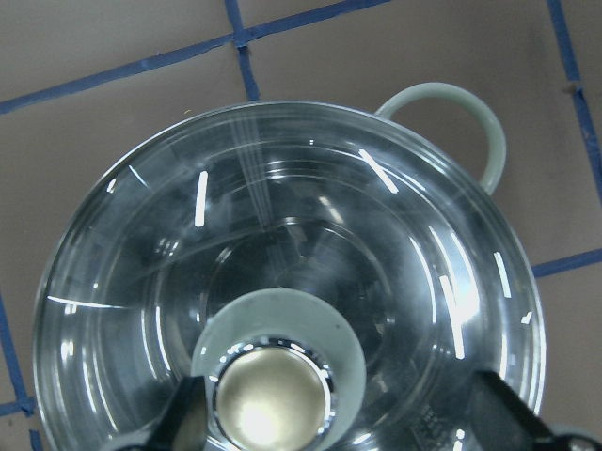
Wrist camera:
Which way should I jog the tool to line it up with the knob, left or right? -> left
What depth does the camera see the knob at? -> ~0.148 metres
